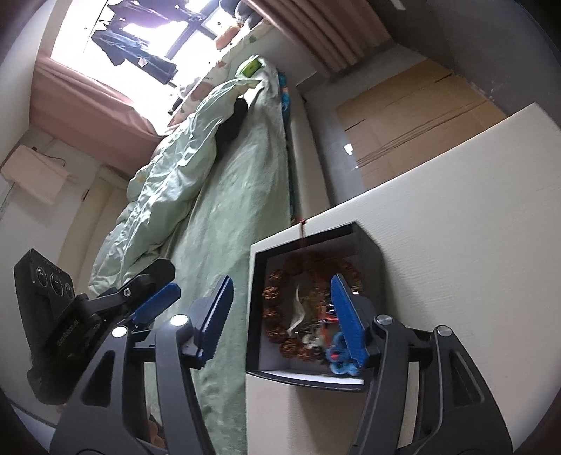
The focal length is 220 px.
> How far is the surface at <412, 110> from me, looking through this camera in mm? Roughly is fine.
719
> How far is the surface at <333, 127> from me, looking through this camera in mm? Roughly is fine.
1040
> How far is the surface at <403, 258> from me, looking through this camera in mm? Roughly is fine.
165
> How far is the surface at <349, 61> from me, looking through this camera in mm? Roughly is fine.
1064
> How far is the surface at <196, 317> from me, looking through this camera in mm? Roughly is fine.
83
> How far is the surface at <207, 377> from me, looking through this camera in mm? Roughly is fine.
264
